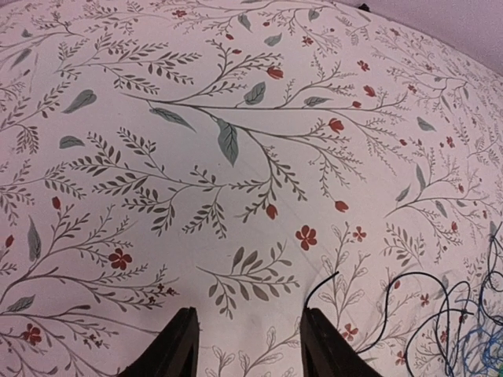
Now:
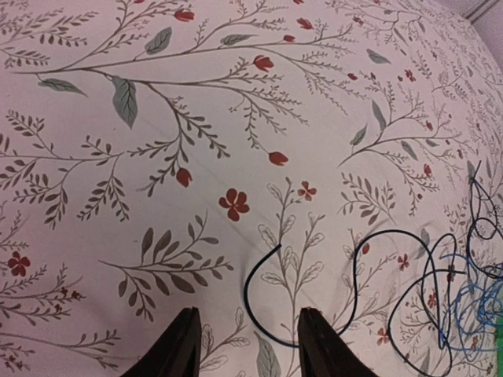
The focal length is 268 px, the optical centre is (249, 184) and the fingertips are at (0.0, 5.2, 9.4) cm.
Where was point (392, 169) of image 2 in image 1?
[425, 223]
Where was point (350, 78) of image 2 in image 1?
[401, 143]
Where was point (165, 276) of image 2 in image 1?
[248, 285]
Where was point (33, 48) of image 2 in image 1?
[142, 75]
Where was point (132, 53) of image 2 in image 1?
[233, 101]
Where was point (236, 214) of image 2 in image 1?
[306, 245]
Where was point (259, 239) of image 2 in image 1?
[321, 266]
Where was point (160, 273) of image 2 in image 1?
[245, 283]
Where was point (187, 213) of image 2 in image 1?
[271, 239]
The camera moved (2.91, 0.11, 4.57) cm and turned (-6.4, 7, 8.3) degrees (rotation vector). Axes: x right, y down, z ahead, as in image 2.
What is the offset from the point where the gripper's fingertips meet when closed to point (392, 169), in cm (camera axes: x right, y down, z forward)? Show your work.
Same point in image 1: (425, 223)
Lens distortion: too large to triangulate
Depth ≈ 18.6 cm
Right of the camera ≈ 11.0 cm
Down from the camera ≈ -1.2 cm
Offset = (right, down, depth) − fingertips = (11.0, -1.2, 18.6) − (0.0, 5.2, 9.4) = (11.0, -6.4, 9.2) cm
Between the fingers? no
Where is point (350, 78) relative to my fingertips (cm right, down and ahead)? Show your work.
Same point in image 1: (401, 143)
Lens distortion: too large to triangulate
Depth ≈ 20.1 cm
Right of the camera ≈ 8.4 cm
Down from the camera ≈ -8.9 cm
Offset = (right, down, depth) − fingertips = (8.4, -8.9, 20.1) − (0.0, 5.2, 9.4) = (8.4, -14.1, 10.7) cm
Between the fingers? no
